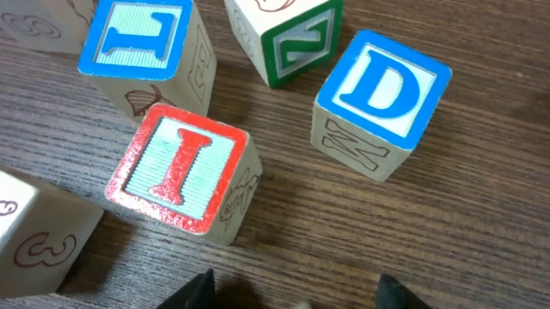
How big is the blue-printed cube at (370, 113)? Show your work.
Actual size ≈ 4.2 cm
Edge pixels: (345, 163), (404, 46)
Size in pixels = √((404 - 345)² + (163 - 46)²) = 131 px
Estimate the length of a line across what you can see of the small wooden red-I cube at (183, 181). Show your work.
Actual size ≈ 3.1 cm
Edge pixels: (167, 223), (209, 118)
Size in pixels = √((209 - 167)² + (223 - 118)²) = 113 px
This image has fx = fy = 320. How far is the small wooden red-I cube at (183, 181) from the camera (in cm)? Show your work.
Distance = focal length × actual size / size in pixels = 320 × 3.1 / 113 = 8.8 cm
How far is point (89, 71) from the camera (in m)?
0.094
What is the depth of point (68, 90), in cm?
12.7
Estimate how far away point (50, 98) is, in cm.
12.6
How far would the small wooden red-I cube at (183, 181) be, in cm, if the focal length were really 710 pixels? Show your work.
Distance = focal length × actual size / size in pixels = 710 × 3.1 / 113 = 19.5 cm
